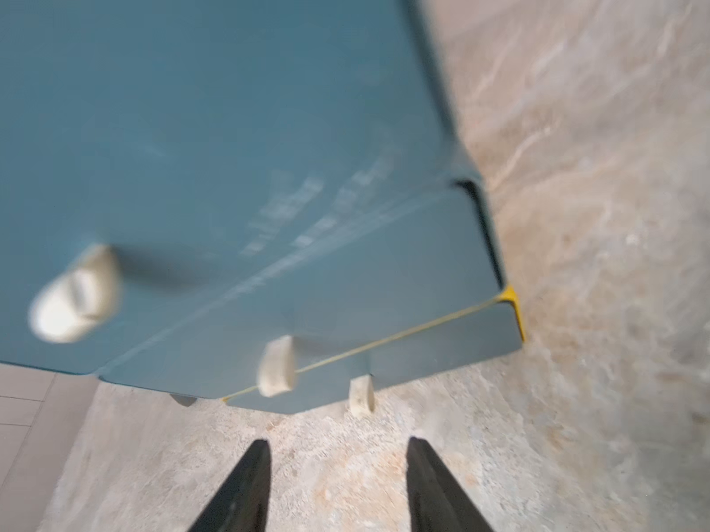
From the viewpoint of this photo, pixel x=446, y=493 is 6.7 cm away.
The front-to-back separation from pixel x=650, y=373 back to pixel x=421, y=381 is 5.5 cm.
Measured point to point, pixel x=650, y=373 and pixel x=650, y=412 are 1.7 cm apart.
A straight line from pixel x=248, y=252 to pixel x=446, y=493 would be 7.1 cm long.
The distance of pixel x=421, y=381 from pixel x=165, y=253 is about 18.2 cm.
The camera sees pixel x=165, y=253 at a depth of 7.1 cm.
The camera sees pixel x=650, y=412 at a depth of 14.6 cm.
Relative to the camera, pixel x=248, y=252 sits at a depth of 7.5 cm.
